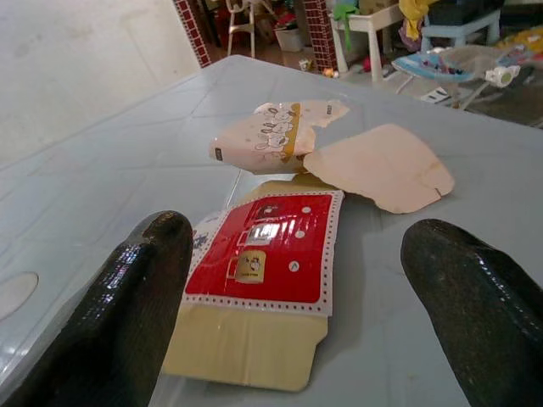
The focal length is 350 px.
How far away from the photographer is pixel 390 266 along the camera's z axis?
0.590 ft

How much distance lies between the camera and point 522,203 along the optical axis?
18.5cm

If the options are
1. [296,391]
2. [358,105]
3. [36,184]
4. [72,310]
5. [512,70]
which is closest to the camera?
[72,310]

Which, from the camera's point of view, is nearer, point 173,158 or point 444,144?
point 444,144

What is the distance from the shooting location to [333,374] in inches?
5.73

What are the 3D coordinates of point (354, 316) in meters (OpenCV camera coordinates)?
(0.038, 0.054, 0.164)

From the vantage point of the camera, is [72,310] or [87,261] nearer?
[72,310]

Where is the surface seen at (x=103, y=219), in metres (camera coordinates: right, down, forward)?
(-0.157, 0.015, 0.317)

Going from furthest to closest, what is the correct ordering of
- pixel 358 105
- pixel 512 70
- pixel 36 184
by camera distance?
pixel 512 70, pixel 36 184, pixel 358 105

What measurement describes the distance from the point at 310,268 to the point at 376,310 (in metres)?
0.036

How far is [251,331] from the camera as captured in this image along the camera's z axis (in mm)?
160

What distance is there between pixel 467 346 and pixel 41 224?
0.392 metres

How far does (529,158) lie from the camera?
0.692 feet

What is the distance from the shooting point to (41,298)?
252mm

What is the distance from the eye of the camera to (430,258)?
0.089m

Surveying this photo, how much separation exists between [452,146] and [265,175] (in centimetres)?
14.3

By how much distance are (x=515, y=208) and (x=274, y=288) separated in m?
0.136

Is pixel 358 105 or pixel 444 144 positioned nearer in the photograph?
pixel 444 144

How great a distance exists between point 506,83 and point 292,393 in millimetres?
1417

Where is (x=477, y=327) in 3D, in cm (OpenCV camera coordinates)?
(4.2, 2.6, 7.1)

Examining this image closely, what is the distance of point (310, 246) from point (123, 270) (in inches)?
4.83

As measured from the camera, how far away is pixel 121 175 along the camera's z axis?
15.21 inches

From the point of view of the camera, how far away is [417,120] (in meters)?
0.286
